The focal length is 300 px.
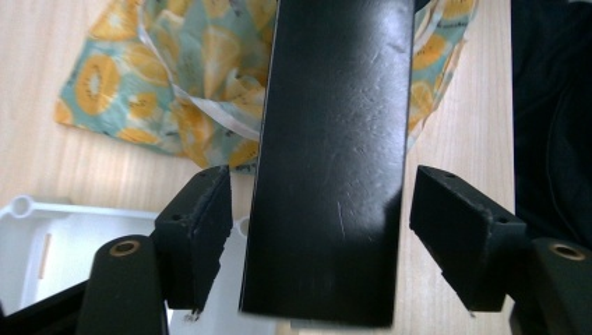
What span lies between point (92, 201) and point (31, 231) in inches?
1.89

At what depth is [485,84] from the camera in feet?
0.821

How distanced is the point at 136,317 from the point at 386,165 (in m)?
0.081

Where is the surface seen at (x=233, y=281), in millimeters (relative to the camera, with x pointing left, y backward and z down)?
(48, -234, 88)

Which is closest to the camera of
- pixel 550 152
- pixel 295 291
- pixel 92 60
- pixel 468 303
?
pixel 468 303

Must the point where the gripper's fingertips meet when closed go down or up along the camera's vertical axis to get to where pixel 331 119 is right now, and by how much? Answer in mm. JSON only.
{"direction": "up", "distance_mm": 24}

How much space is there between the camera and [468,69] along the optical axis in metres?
0.252

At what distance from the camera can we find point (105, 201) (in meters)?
0.246

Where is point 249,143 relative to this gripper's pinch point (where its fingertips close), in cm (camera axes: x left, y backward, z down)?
(4.0, -8.1, -2.3)

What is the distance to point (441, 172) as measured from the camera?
0.302 feet

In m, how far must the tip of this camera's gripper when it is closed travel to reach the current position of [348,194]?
0.015

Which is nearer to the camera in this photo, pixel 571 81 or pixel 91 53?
pixel 91 53

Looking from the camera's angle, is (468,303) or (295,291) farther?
(295,291)

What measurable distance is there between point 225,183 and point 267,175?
16 millimetres

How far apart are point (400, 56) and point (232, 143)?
119mm

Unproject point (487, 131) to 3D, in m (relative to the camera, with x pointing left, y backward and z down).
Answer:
(-0.156, -0.245, -0.029)

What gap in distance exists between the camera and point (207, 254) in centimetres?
7.7

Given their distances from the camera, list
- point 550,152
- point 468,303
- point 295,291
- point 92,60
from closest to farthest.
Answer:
point 468,303, point 295,291, point 92,60, point 550,152

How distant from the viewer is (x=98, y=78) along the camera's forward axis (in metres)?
0.228

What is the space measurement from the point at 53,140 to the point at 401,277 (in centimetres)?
30.6

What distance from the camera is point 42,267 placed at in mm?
238

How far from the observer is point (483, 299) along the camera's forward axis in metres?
0.071

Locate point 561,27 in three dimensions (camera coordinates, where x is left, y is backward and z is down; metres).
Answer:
(-0.269, -0.305, -0.142)

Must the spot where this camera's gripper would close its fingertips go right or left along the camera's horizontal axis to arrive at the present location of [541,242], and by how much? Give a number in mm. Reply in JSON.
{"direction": "right", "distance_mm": 44}

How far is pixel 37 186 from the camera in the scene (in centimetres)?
24.9

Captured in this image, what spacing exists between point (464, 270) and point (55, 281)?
289 millimetres

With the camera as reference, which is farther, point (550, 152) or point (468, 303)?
point (550, 152)
